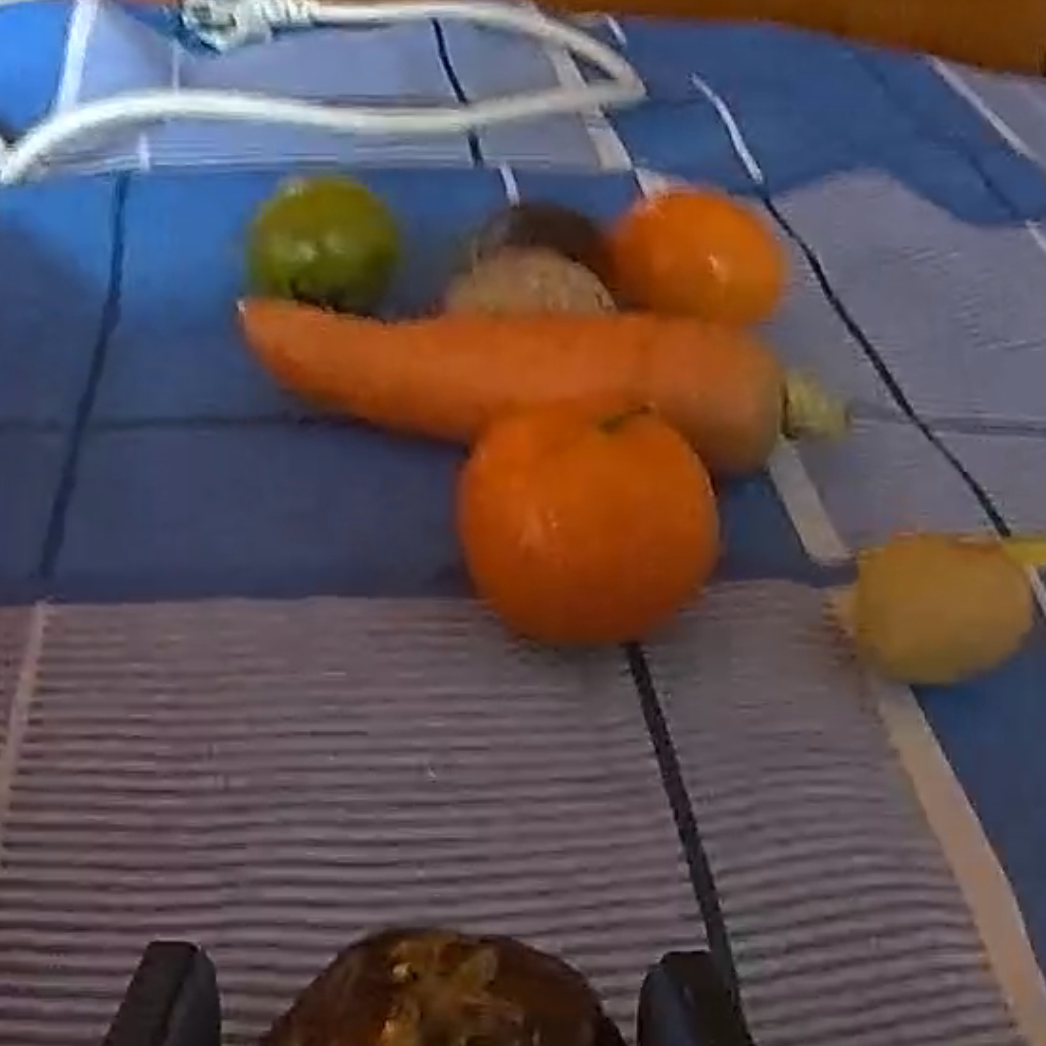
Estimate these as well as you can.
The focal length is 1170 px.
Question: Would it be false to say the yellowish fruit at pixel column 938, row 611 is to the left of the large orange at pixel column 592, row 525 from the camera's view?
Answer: yes

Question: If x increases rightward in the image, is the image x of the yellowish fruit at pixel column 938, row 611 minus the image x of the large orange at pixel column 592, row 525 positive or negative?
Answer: positive

